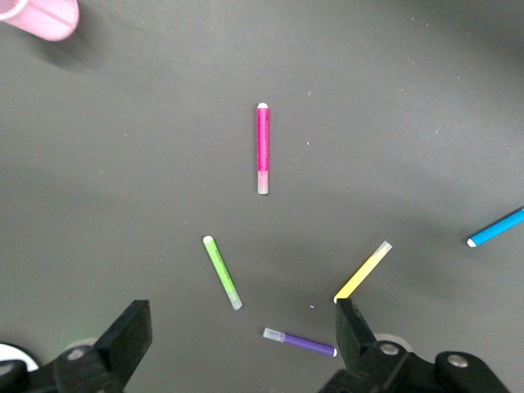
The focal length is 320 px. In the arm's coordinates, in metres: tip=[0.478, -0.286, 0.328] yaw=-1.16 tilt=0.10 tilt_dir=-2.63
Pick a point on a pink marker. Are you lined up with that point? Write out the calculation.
Pink marker: at (263, 110)
Spot straight below the gripper: (255, 199)
Gap right in the image ≈ 0.014 m
Gap up in the image ≈ 0.131 m
Image right, in the arm's axes = (cos(yaw), sin(yaw)) = (cos(-1.16), sin(-1.16)) = (0.399, -0.917)
Image up, in the arm's axes = (-sin(yaw), cos(yaw)) = (0.917, 0.399)
Move = gap right · image right + gap up · image up = 0.014 · (0.399, -0.917) + 0.131 · (0.917, 0.399) = (0.126, 0.039) m
Goal = tip + move = (0.478, -0.286) + (0.126, 0.039) = (0.604, -0.247) m
Length of the move = √(0.126² + 0.039²) = 0.132 m
Lined up (within 0.02 m)? 0.132 ≥ 0.02, so no
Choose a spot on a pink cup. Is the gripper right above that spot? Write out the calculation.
Pink cup: at (51, 20)
Spot straight below the gripper: (255, 199)
Gap right in the image ≈ -0.250 m
Gap up in the image ≈ 0.243 m
Image right, in the arm's axes = (cos(yaw), sin(yaw)) = (cos(-1.16), sin(-1.16)) = (0.399, -0.917)
Image up, in the arm's axes = (-sin(yaw), cos(yaw)) = (0.917, 0.399)
Move = gap right · image right + gap up · image up = -0.250 · (0.399, -0.917) + 0.243 · (0.917, 0.399) = (0.123, 0.326) m
Goal = tip + move = (0.478, -0.286) + (0.123, 0.326) = (0.601, 0.040) m
Length of the move = √(0.123² + 0.326²) = 0.348 m
Lined up (within 0.02 m)? 0.348 ≥ 0.02, so no
